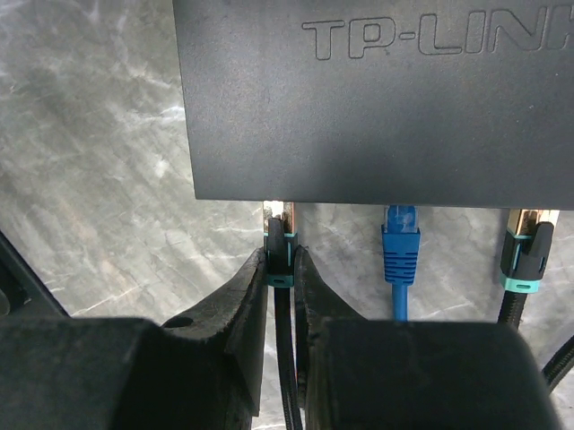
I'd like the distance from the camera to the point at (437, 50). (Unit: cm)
9.7 cm

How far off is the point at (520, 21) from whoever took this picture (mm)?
91 mm

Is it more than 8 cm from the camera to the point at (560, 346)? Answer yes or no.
yes

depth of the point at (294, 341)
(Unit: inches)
6.1 in

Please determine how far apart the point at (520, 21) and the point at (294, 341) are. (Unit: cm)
13.7 cm

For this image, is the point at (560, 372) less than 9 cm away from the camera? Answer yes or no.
no

